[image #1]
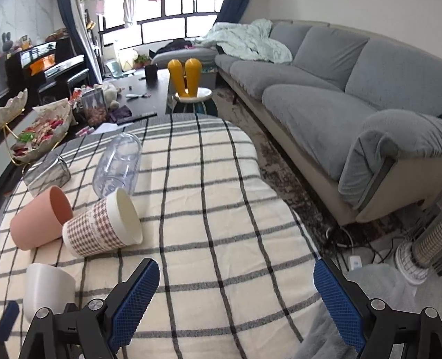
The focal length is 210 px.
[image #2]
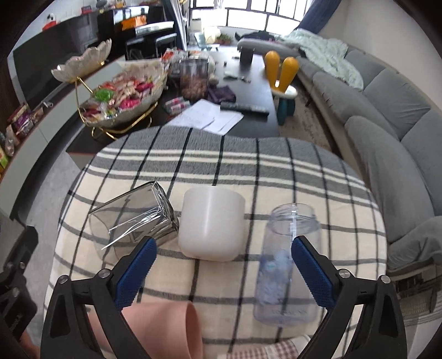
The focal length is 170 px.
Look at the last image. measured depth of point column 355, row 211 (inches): 8.8
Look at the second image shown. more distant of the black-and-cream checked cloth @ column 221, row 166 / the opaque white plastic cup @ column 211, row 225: black-and-cream checked cloth
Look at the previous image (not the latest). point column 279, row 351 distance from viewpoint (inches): 5.7
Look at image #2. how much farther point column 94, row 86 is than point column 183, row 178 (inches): 31.6
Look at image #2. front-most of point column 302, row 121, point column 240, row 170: point column 240, row 170
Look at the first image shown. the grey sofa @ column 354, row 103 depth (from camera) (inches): 35.4
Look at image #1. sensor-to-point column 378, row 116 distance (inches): 15.4
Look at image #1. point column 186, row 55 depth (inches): 80.9
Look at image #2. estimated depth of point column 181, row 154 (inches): 10.3
